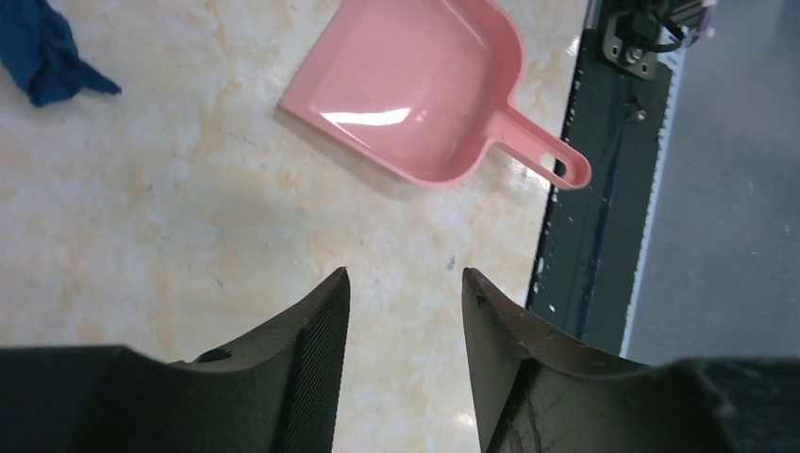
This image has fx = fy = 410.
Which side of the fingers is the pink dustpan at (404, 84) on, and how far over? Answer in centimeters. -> It comes to 0.2 cm to the left.
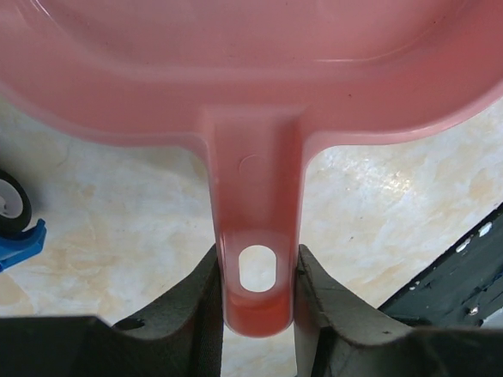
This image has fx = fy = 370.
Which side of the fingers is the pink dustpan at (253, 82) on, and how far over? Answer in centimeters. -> It comes to 0.2 cm to the left.
